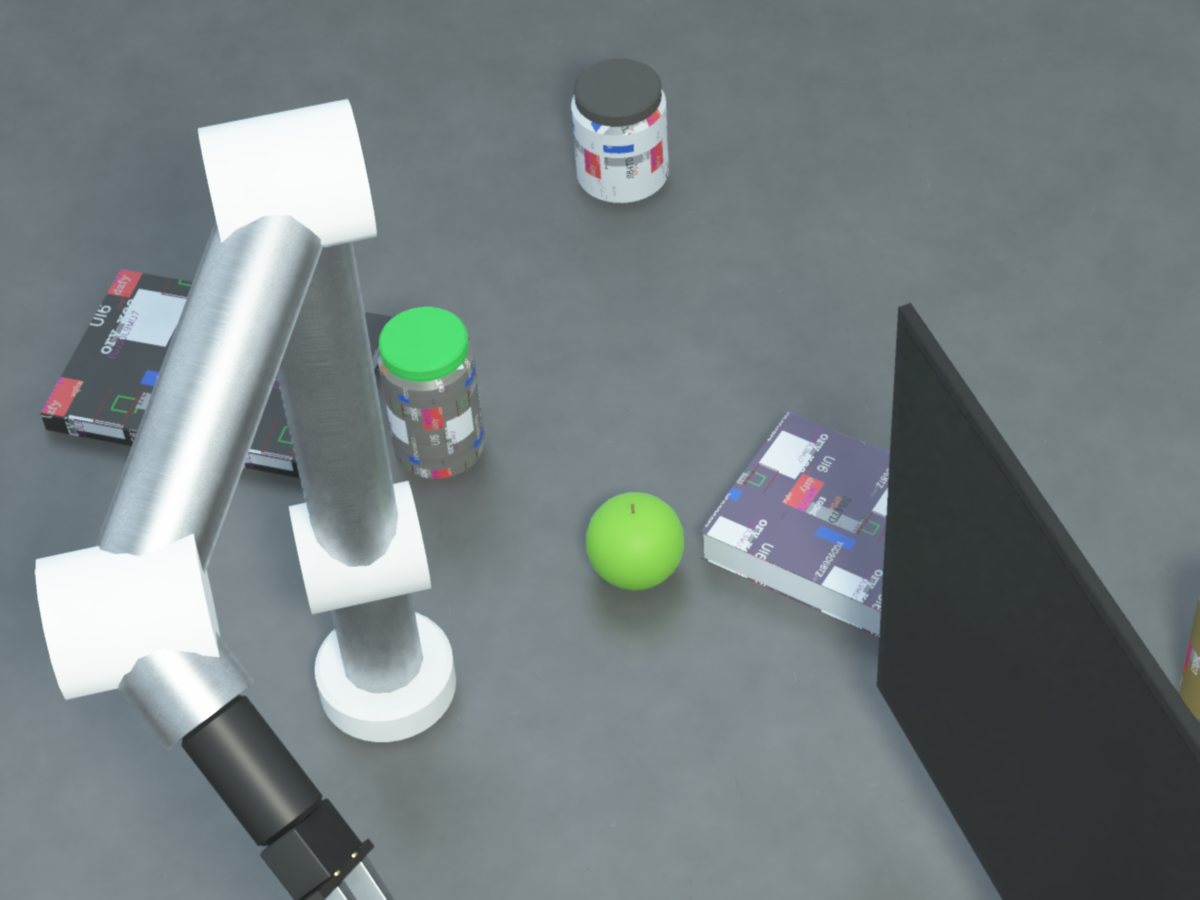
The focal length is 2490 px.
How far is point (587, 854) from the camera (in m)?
1.753
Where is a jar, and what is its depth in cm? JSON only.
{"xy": [620, 130], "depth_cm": 210.7}
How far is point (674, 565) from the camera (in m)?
1.874
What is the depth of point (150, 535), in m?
1.310
